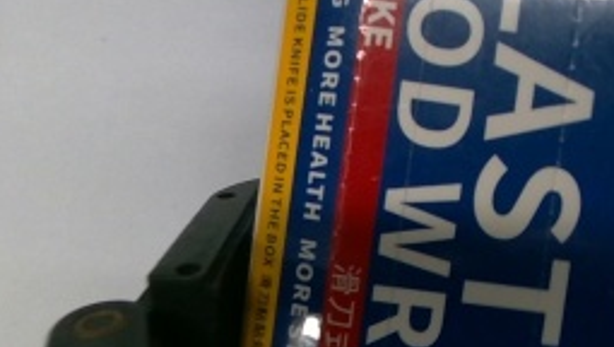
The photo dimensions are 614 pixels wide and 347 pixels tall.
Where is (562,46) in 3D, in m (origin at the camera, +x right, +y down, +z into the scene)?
(0.029, -0.014, 0.057)

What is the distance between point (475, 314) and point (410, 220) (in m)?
0.01

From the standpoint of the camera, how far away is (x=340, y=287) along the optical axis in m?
0.06

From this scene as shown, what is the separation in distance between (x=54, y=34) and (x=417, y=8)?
10.8 cm

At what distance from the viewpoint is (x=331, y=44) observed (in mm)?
61

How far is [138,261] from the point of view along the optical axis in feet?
0.44

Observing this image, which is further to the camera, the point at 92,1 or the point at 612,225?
the point at 92,1

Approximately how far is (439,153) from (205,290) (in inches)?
1.26

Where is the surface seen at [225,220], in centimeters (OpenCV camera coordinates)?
(-1.2, 0.7, 7.9)

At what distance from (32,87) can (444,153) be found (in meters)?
0.12

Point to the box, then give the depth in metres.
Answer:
(477, 167), 0.059 metres

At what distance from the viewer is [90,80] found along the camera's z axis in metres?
0.14

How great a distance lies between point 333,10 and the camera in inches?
2.41

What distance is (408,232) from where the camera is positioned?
0.198 feet

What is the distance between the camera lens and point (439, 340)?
0.196 ft

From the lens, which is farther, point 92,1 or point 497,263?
point 92,1

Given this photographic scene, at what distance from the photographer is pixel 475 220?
59 millimetres
